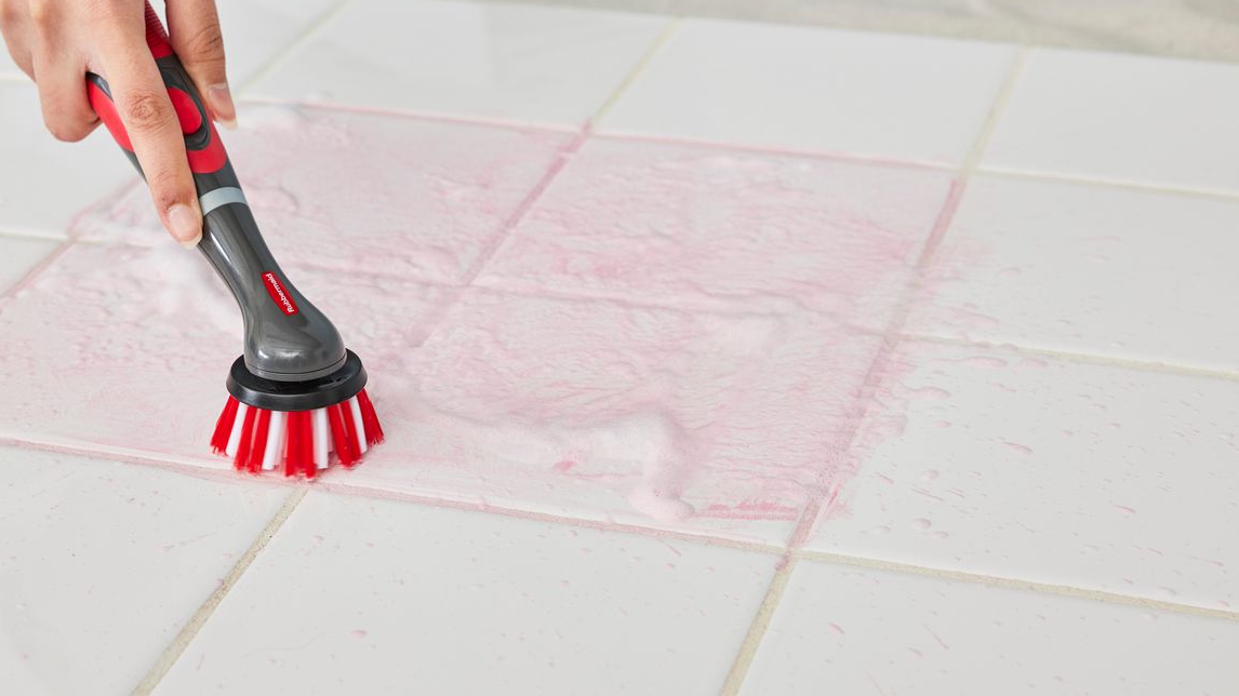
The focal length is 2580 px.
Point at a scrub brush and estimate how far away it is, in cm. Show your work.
Position in the image: (279, 322)
Opposite edges: (146, 7), (324, 468)
Size in pixels = √((324 − 146)² + (468 − 7)²) = 494 px
True size ≈ 18.4 cm
Distance from the camera = focal length × true size ÷ size in pixels = 2580 × 18.4 ÷ 494 = 96.1 cm
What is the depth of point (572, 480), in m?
0.963
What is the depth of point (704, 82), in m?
1.254
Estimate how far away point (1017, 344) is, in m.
1.028
